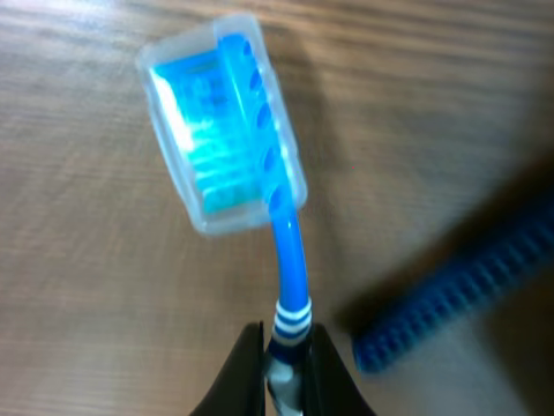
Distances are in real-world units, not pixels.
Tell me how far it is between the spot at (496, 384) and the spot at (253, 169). Estimated: 5.1 inches.
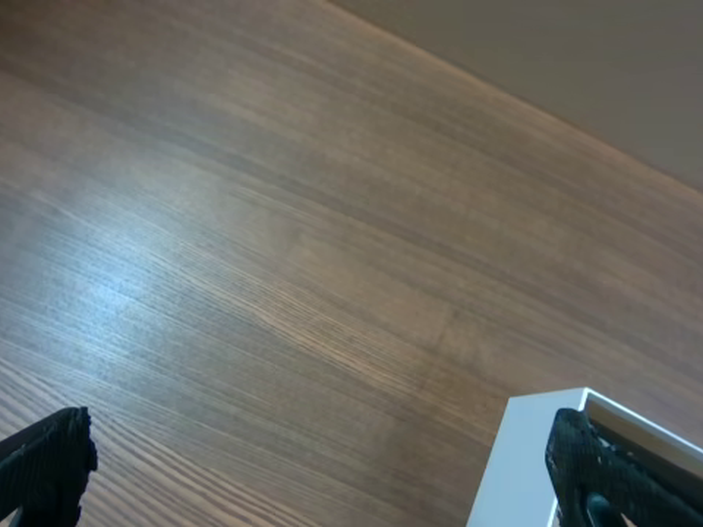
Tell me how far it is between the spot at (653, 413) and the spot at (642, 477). Estimated: 18.9 inches.
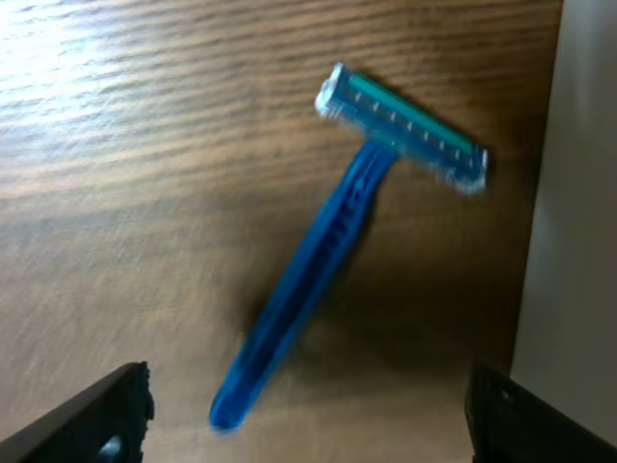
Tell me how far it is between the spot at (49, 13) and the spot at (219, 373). Estimated: 4.4 inches.
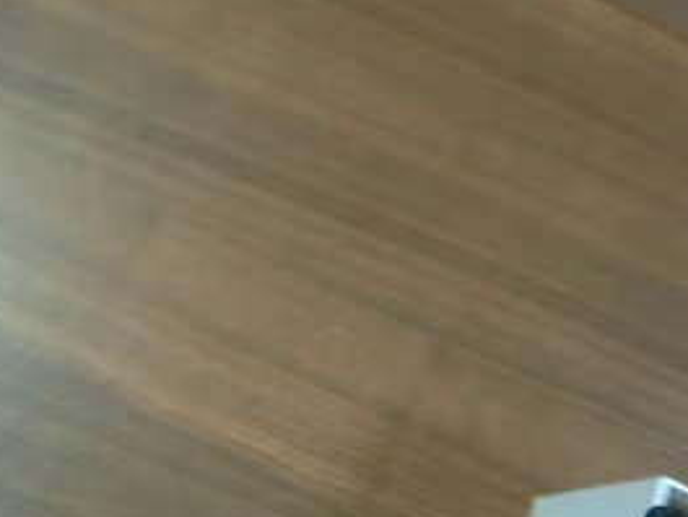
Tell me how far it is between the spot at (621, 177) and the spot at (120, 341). Estimated: 12.7 inches.
